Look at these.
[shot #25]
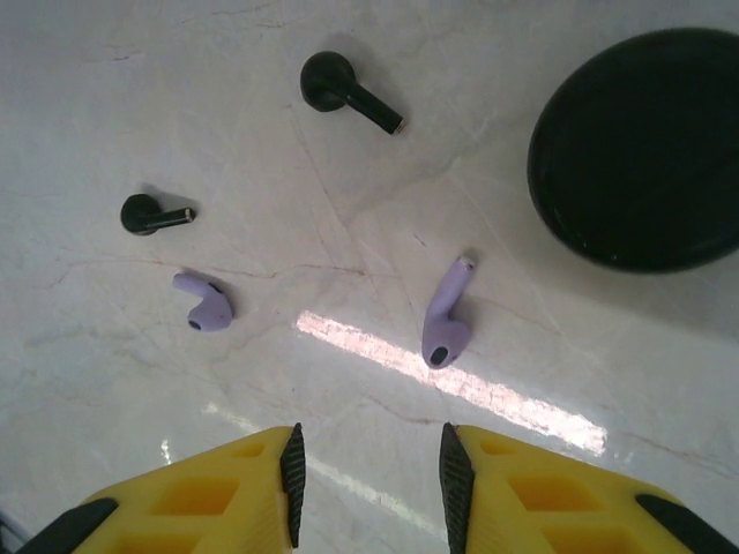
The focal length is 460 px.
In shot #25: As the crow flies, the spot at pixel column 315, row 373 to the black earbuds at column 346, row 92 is 0.097 meters.
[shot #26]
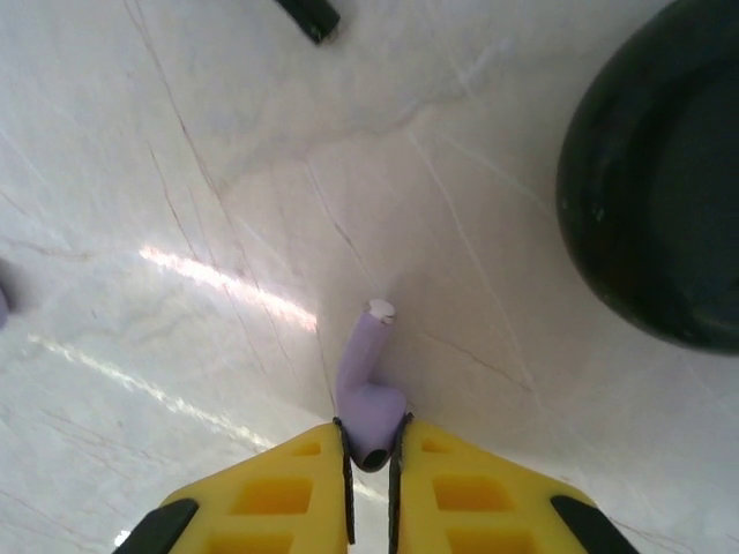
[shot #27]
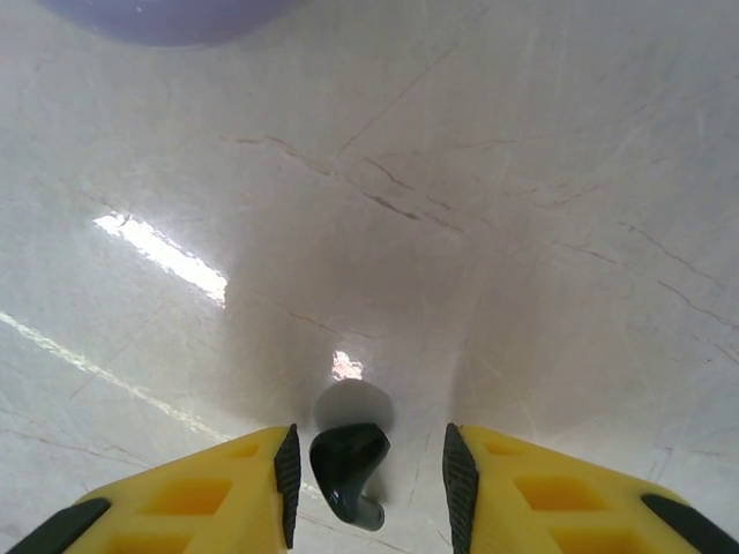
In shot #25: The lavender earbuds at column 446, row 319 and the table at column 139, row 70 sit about 0.147 meters from each other.
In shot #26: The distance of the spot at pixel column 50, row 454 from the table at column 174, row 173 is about 0.094 meters.
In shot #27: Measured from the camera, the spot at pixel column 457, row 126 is 0.071 meters away.
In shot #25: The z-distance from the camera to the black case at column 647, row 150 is 0.089 meters.
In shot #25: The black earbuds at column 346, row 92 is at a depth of 0.123 meters.
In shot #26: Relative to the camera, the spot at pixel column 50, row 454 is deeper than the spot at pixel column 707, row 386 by 0.044 meters.
